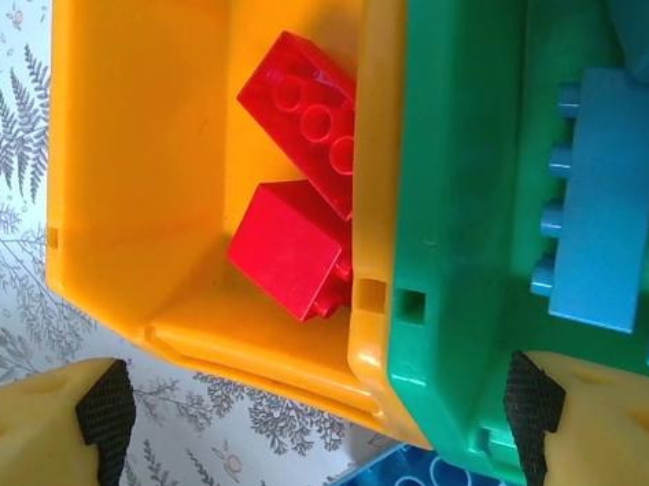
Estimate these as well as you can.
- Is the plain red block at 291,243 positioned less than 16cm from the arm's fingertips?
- Yes
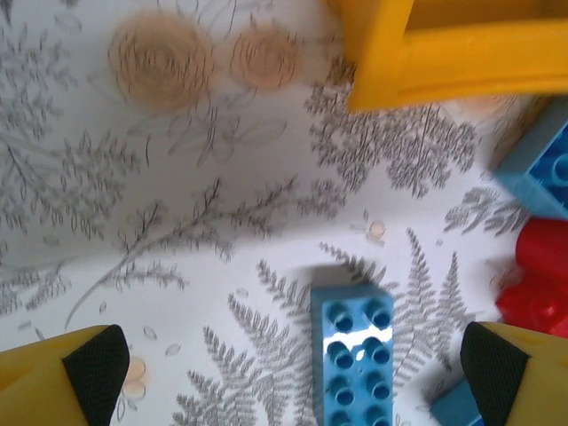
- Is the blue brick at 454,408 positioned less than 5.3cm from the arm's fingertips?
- No
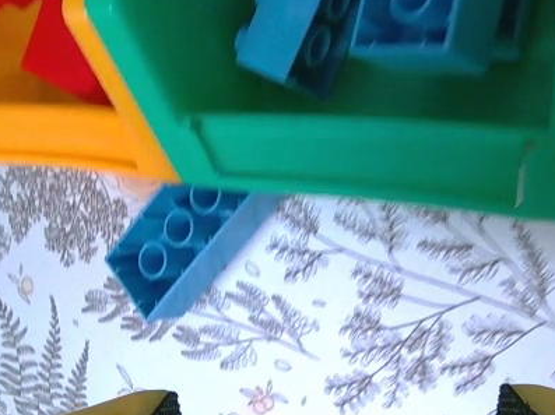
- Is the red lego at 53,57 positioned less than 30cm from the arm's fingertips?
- Yes
